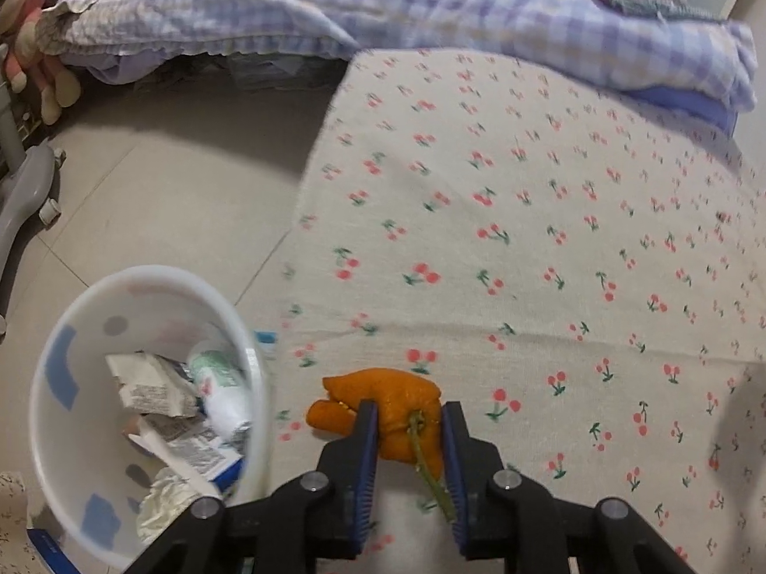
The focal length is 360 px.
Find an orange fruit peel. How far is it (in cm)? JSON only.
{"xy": [388, 405], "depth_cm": 12.3}
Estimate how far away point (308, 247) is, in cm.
19.3
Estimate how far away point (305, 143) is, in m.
0.65
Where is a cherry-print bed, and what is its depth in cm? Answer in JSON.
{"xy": [540, 236], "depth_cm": 19.7}
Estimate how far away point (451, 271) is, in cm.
18.3
